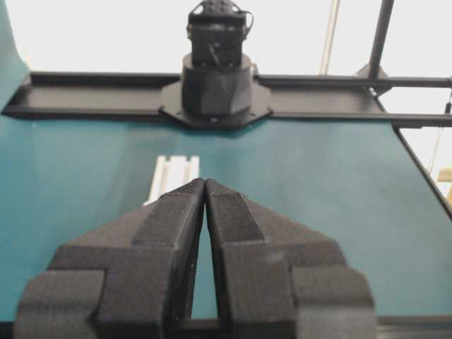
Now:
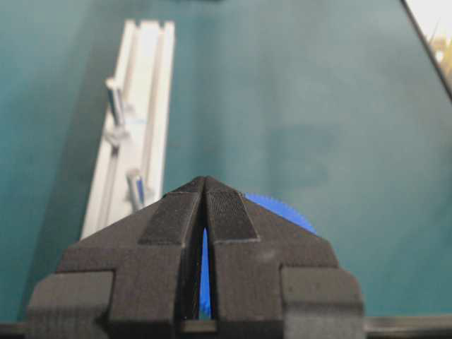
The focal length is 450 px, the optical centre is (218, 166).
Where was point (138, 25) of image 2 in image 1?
[168, 159]
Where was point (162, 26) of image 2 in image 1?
[188, 159]
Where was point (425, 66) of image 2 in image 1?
[422, 189]
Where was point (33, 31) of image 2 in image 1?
[79, 164]
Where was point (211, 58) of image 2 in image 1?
[231, 185]
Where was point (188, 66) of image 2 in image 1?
hidden
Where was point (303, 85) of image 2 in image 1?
[313, 206]
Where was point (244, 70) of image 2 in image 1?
[260, 195]
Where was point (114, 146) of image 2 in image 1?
hidden
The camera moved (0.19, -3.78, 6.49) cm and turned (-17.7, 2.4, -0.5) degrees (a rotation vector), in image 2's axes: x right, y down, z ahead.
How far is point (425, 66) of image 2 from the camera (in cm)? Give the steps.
Same point in image 1: (422, 189)
Lens distortion: small
Without the rotation = (422, 189) rotated by (17.7, -2.4, 0.5) degrees = (406, 50)
Shift in x = 406 - 425 = -19 px
Pixels from centre = 406 - 218 = 188 px
Depth = (focal length × move right - pixels from centre × move ahead) / shift = (450 × 0.19 - 188 × 6.49) / (-19) = (85.5 - 1220.12) / (-19) = -1134.62 / (-19) = 59.7 cm
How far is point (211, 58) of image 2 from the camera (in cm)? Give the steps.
Same point in image 1: (231, 185)
Lens distortion: small
Without the rotation = (231, 185) rotated by (17.7, -2.4, 0.5) degrees = (213, 43)
Shift in y = 43 - 58 = -15 px
Pixels from centre = 43 - 166 = -123 px
Depth = (focal length × move down - pixels from centre × move ahead) / shift = (450 × (-3.78) - (-123) × 6.49) / (-15) = (-1701 - (-798.27)) / (-15) = -902.73 / (-15) = 60.2 cm
